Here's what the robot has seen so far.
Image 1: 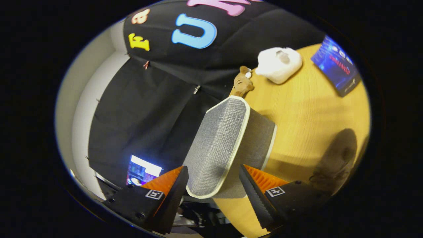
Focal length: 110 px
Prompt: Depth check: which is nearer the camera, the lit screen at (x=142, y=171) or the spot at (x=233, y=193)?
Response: the spot at (x=233, y=193)

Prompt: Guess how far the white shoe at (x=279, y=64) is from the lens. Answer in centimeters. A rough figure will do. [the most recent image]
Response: ~24 centimetres

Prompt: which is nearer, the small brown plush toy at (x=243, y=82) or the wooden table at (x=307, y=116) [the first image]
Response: the wooden table

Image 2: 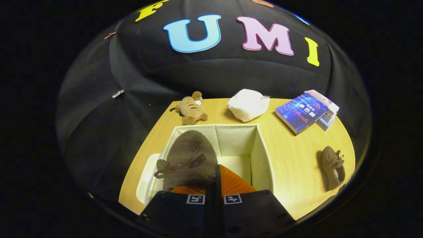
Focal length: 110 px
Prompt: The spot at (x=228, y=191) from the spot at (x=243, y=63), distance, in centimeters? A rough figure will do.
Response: ~63 centimetres

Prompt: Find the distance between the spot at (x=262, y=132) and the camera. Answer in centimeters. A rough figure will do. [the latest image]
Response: ~39 centimetres

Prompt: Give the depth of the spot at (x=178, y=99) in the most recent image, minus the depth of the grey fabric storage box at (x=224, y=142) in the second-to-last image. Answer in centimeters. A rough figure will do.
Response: 52 centimetres

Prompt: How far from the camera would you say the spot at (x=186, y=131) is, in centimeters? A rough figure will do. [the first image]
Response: ~106 centimetres

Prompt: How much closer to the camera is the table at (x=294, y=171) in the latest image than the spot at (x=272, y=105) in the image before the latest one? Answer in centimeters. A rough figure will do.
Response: 10 centimetres

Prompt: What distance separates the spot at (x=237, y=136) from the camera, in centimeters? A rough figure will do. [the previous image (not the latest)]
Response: ~21 centimetres

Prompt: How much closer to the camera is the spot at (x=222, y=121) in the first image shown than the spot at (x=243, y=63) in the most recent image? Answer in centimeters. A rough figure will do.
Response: 28 centimetres

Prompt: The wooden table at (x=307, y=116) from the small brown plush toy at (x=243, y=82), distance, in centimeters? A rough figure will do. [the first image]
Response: ~39 centimetres

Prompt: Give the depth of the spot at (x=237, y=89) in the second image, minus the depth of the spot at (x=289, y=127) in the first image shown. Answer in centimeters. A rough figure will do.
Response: 38 centimetres

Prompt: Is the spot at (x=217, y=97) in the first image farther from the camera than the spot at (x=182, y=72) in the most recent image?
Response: yes

